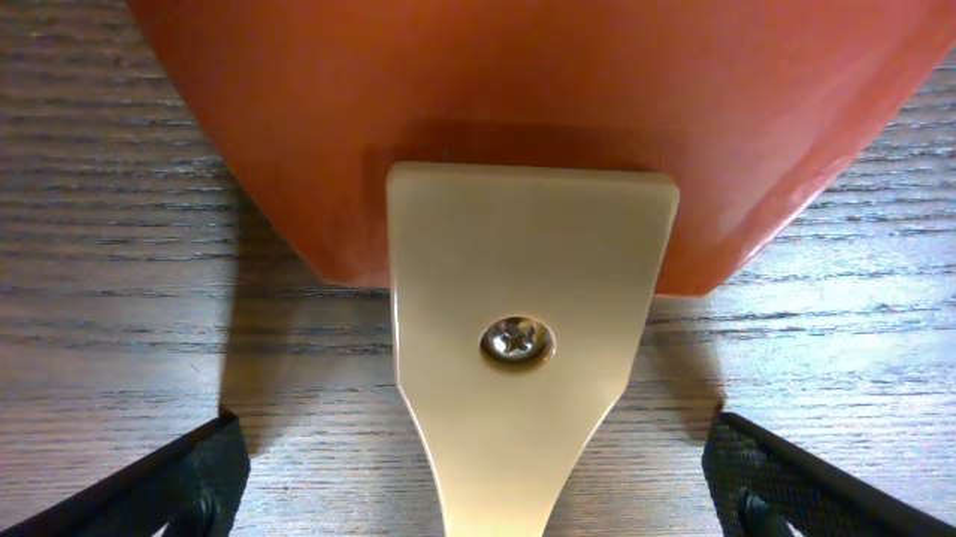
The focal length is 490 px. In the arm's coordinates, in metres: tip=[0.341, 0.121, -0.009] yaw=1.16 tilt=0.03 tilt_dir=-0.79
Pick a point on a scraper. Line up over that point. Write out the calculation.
Scraper: pixel (523, 373)
Spot straight below the gripper: (474, 441)
Gap right in the picture ≈ 0.007 m
Gap up in the picture ≈ 0.029 m
Picture right, in the arm's axes = (cos(yaw), sin(yaw)) = (cos(1.16), sin(1.16)) = (0.399, 0.917)
Picture up, in the arm's axes = (-sin(yaw), cos(yaw)) = (-0.917, 0.399)
Move = gap right · picture right + gap up · picture up = 0.007 · (0.399, 0.917) + 0.029 · (-0.917, 0.399) = (-0.024, 0.018) m
Goal = tip + move = (0.341, 0.121) + (-0.024, 0.018) = (0.317, 0.139) m
Distance to move = √((-0.024)² + 0.018²) = 0.030 m
Already lined up (within 0.02 m)? 0.030 ≥ 0.02, so no
